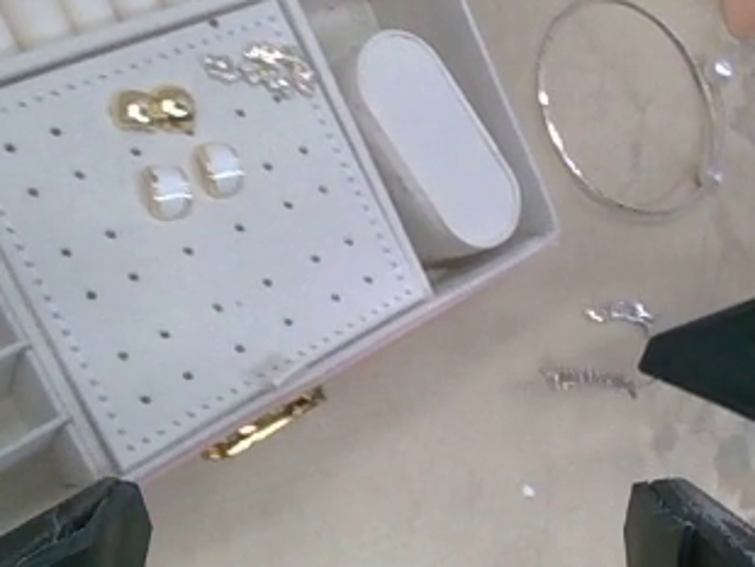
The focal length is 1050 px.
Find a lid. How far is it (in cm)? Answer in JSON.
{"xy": [412, 100], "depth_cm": 30.6}
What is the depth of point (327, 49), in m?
0.31
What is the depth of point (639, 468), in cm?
45.8
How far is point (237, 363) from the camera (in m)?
0.27
